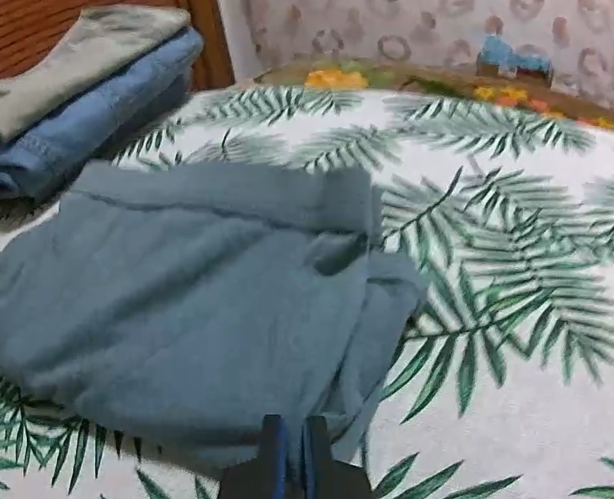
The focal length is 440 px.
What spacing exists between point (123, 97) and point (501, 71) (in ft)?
5.548

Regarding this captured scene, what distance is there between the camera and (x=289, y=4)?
77.92 inches

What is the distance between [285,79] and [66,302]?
1295 mm

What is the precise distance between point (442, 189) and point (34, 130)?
29.9 cm

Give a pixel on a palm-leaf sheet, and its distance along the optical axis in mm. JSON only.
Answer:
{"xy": [579, 403], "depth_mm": 134}

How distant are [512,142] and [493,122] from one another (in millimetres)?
34

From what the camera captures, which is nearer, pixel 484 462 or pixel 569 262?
pixel 484 462

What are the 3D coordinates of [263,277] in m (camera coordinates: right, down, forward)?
(-0.017, 0.011, 0.171)

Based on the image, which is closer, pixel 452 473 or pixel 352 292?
pixel 452 473

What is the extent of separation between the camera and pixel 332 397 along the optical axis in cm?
14.0

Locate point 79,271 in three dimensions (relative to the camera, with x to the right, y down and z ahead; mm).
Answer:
(-99, 7, 175)

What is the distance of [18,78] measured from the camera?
31.4cm

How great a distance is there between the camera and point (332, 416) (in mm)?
135

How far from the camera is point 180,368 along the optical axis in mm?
142

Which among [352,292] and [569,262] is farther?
[569,262]

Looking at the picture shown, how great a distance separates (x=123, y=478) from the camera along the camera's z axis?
129mm

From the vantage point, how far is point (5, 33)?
699 mm

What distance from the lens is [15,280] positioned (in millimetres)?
178
